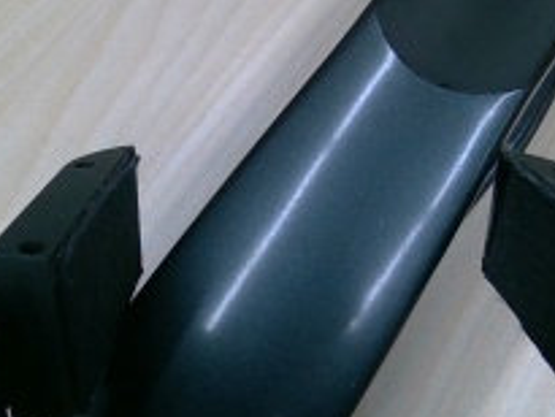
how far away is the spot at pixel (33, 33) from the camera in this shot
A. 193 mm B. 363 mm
A.
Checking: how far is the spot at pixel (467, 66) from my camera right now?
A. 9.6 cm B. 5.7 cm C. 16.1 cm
A.
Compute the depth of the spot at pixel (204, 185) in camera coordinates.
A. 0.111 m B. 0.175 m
B.
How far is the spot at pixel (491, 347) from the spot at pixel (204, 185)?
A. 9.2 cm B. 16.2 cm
A.
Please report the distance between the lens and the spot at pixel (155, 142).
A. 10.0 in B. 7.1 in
B.
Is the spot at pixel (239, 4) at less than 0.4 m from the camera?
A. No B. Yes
B.
